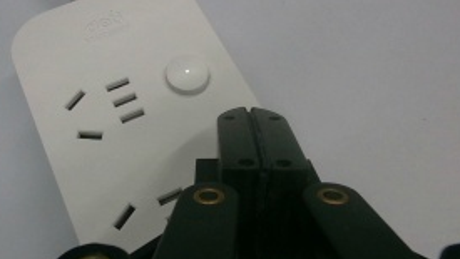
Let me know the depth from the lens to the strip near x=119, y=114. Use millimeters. 118 millimeters
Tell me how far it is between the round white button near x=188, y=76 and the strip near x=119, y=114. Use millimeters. 26 millimeters
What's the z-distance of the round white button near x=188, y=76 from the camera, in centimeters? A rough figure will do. 12 centimeters
